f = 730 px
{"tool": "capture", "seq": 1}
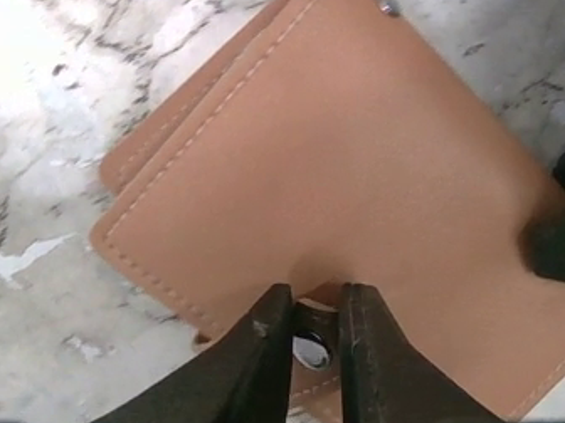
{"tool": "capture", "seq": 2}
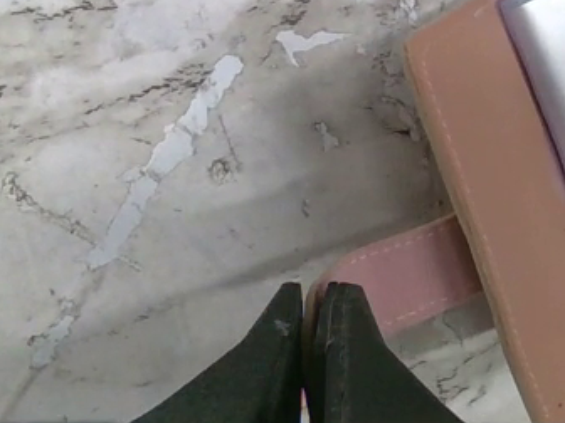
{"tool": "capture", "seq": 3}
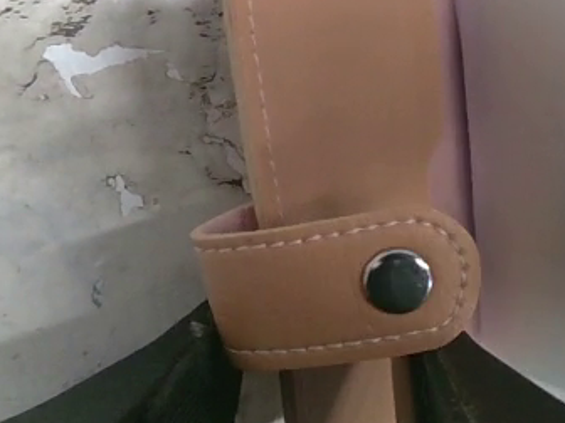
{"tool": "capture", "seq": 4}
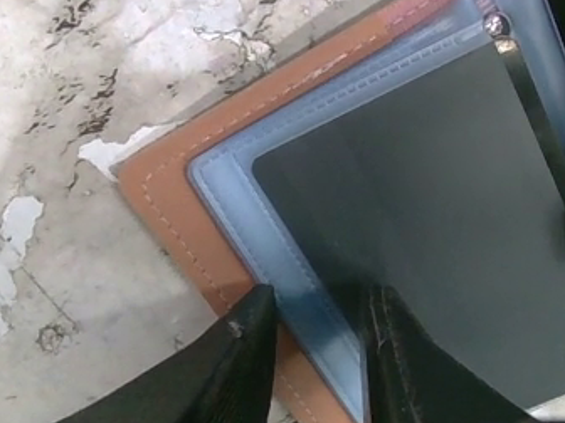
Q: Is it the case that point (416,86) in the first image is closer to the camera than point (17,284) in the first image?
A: Yes.
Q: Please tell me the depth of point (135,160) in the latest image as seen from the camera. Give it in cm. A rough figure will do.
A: 14 centimetres.
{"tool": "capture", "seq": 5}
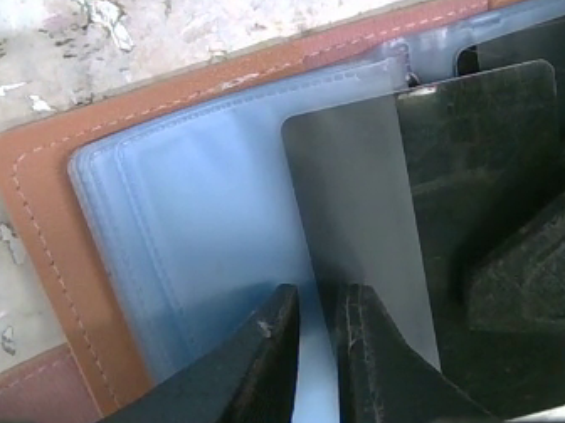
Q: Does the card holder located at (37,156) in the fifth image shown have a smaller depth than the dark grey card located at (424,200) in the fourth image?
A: Yes.
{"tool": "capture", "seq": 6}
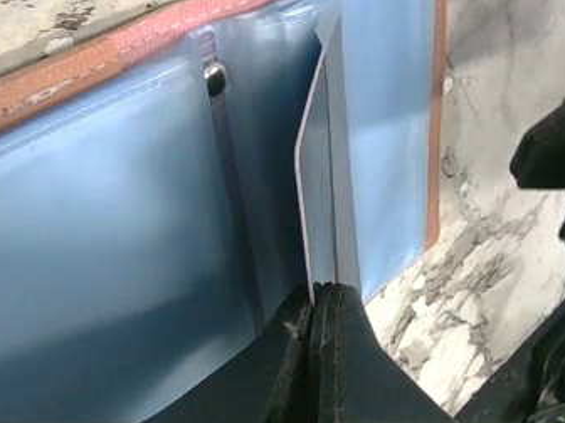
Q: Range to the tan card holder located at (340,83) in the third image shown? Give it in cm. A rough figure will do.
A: 12 centimetres.
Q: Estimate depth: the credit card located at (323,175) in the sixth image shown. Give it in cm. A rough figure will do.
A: 16 centimetres.
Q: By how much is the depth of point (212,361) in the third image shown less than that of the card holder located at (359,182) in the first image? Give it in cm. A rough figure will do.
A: 4 centimetres.
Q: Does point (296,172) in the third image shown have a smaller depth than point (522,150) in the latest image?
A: Yes.
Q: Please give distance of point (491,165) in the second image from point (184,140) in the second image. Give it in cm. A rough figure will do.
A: 8 centimetres.
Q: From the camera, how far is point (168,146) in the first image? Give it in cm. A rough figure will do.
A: 15 centimetres.
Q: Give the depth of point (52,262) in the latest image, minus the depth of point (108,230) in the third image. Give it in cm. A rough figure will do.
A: -3 centimetres.
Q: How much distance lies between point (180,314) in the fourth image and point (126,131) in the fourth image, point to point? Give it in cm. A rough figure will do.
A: 4 centimetres.
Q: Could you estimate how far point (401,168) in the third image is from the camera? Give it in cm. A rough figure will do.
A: 13 centimetres.
